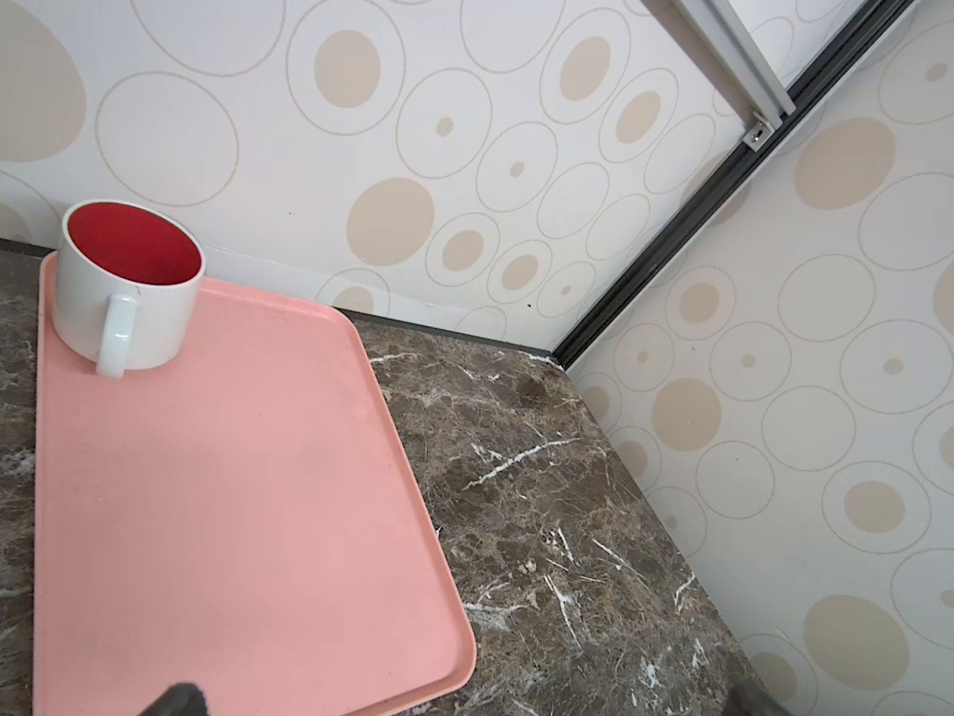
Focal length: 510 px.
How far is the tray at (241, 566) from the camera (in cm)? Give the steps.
Real size ≈ 26.9 cm
Opposite edges: (35, 523), (431, 526)
Apparent size = sqrt((431 - 35)^2 + (526 - 523)^2) = 396 px
Distance = focal length * real size / apparent size = 510 * 26.9 / 396 = 34.6 cm
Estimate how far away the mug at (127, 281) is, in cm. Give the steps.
Real size ≈ 11.9 cm
Opposite edges: (114, 377), (139, 206)
Apparent size = sqrt((139 - 114)^2 + (377 - 206)^2) = 173 px
Distance = focal length * real size / apparent size = 510 * 11.9 / 173 = 35.1 cm
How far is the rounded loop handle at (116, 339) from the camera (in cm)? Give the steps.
Real size ≈ 5.6 cm
Opposite edges: (109, 377), (125, 295)
Apparent size = sqrt((125 - 109)^2 + (377 - 295)^2) = 84 px
Distance = focal length * real size / apparent size = 510 * 5.6 / 84 = 34.0 cm
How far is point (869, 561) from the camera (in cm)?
61.6
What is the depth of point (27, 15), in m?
0.331
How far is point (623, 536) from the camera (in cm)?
64.4
